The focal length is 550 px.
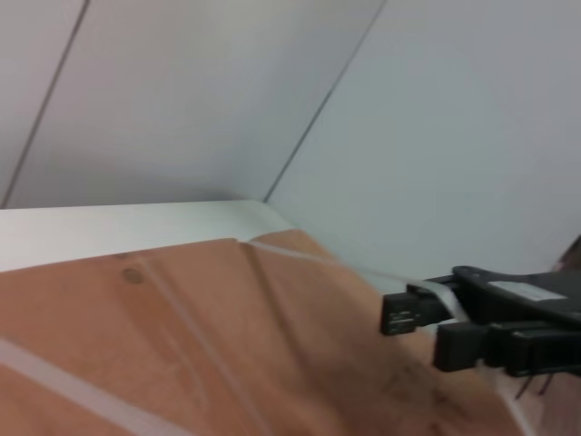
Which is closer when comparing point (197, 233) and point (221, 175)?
point (197, 233)

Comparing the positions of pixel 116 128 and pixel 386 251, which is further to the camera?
pixel 386 251

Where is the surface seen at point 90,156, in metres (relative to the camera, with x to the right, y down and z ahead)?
(-0.224, -0.074, 0.643)

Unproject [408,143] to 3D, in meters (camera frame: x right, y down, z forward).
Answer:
(0.176, -0.110, 0.784)

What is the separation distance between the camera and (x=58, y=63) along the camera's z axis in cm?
55.1

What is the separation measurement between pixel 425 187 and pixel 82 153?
0.451 metres

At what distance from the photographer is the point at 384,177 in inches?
31.83

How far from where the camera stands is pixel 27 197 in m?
0.621

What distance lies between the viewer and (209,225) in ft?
2.327

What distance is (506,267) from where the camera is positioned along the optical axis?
0.721 meters

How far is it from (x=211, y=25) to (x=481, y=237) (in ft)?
1.427

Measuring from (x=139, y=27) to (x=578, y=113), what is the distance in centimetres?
51.3

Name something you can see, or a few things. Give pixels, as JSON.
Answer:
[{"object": "box", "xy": [182, 337]}]

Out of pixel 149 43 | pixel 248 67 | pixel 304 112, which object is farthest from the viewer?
pixel 304 112

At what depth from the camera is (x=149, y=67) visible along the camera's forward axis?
0.621 meters

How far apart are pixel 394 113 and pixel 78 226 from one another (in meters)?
0.461

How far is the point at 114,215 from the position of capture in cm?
61.0

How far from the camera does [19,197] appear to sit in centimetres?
61.5
